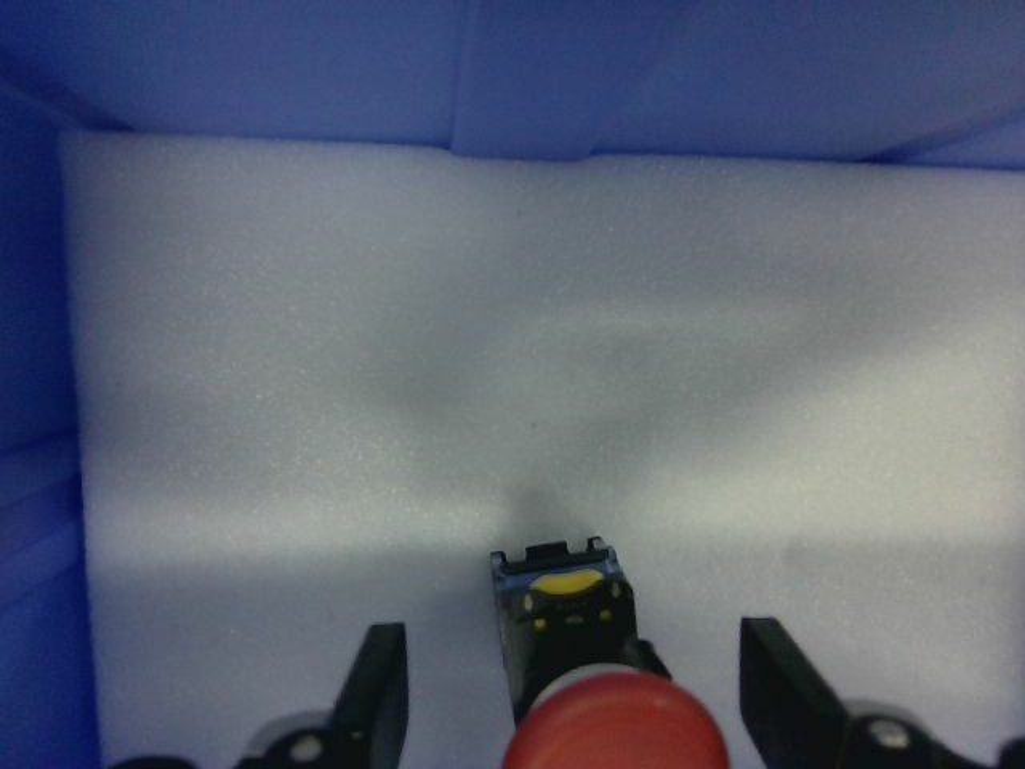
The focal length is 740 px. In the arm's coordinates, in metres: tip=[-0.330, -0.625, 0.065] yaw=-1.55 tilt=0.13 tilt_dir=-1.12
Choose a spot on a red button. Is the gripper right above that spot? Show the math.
Red button: at (614, 720)
Where the gripper would land: (570, 652)
Error right in the image: about 0.001 m
Error up in the image: about 0.005 m, after correcting for the viewing angle (in raw pixels, the point is below the landing spot)
Image right, in the arm's axes = (cos(yaw), sin(yaw)) = (cos(-1.55), sin(-1.55)) = (0.021, -1.000)
Image up, in the arm's axes = (-sin(yaw), cos(yaw)) = (1.000, 0.021)
Move = error right * image right + error up * image up = 0.001 * (0.021, -1.000) + 0.005 * (1.000, 0.021) = (0.005, -0.001) m
Target = tip + move = (-0.330, -0.625) + (0.005, -0.001) = (-0.325, -0.626) m
Length of the move = sqrt(0.005^2 + (-0.001)^2) = 0.005 m
Lined up (within 0.02 m)? 0.005 < 0.02, so yes
